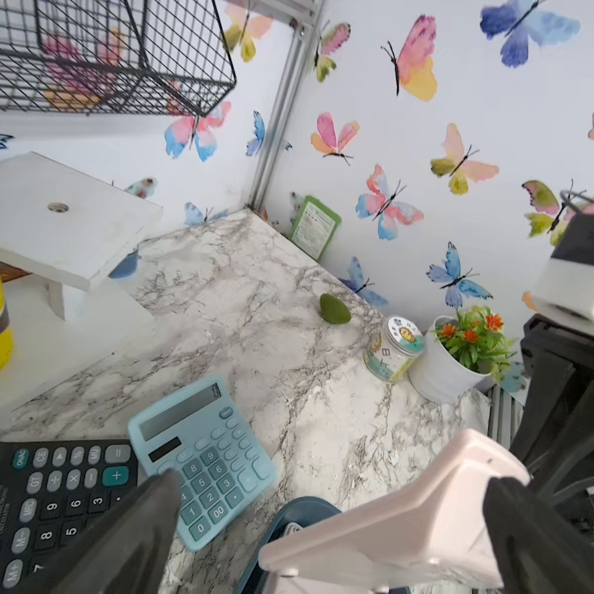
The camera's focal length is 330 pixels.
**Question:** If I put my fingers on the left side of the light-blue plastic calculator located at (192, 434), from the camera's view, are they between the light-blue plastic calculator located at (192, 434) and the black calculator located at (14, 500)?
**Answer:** yes

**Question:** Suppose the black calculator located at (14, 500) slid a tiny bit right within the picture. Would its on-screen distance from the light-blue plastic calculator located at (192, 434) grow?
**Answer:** no

